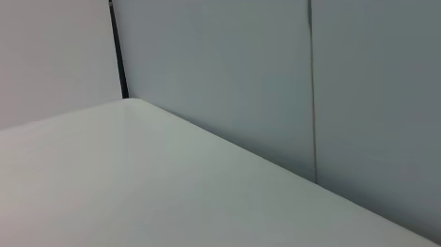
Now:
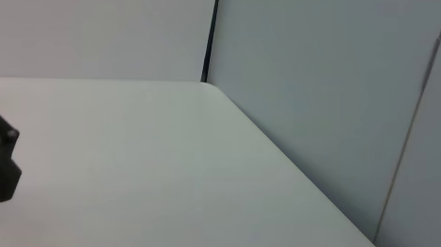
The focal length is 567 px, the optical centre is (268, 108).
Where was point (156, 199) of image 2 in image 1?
[102, 209]
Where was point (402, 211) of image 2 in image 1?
[330, 144]
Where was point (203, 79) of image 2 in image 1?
[124, 95]
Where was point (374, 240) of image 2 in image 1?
[317, 181]
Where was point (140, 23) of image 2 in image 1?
[44, 60]
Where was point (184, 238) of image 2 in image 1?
[137, 231]
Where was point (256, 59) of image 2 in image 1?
[166, 60]
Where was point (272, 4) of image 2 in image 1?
[162, 3]
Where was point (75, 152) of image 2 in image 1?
[12, 194]
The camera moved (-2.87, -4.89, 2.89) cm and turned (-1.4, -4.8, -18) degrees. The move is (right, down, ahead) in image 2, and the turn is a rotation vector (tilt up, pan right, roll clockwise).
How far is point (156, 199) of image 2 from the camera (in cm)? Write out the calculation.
Same point in image 1: (102, 209)
Lens distortion: small
Without the rotation = (102, 209) rotated by (1.4, 4.8, 18) degrees = (132, 145)
Shift in y = 145 - 199 = -54 px
Pixels from centre = 145 - 108 = 37 px
Depth = (focal length · move down - pixels from centre · move ahead) / shift = (567 · (-4.89) - 37 · 2.89) / (-54) = (-2772.63 - 106.93) / (-54) = -2879.56 / (-54) = 53.3 cm
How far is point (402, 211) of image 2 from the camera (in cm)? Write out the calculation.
Same point in image 1: (330, 144)
Lens distortion: small
Without the rotation = (330, 144) rotated by (1.4, 4.8, 18) degrees = (365, 156)
Shift in y = 156 - 211 = -55 px
Pixels from centre = 156 - 108 = 48 px
Depth = (focal length · move down - pixels from centre · move ahead) / shift = (567 · (-4.89) - 48 · 2.89) / (-55) = (-2772.63 - 138.72) / (-55) = -2911.35 / (-55) = 52.9 cm
